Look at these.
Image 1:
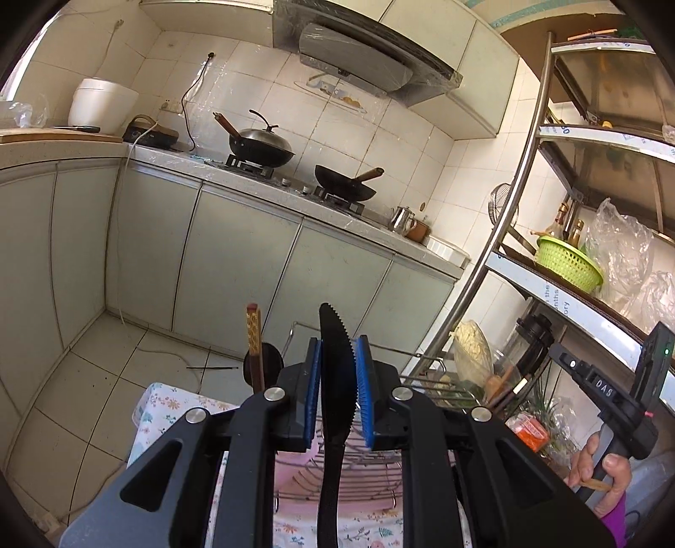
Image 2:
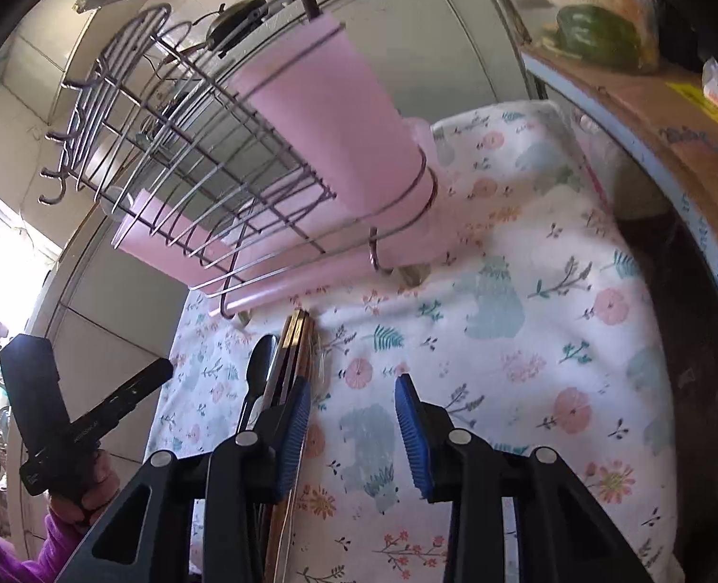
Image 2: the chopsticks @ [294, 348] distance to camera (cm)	21.5
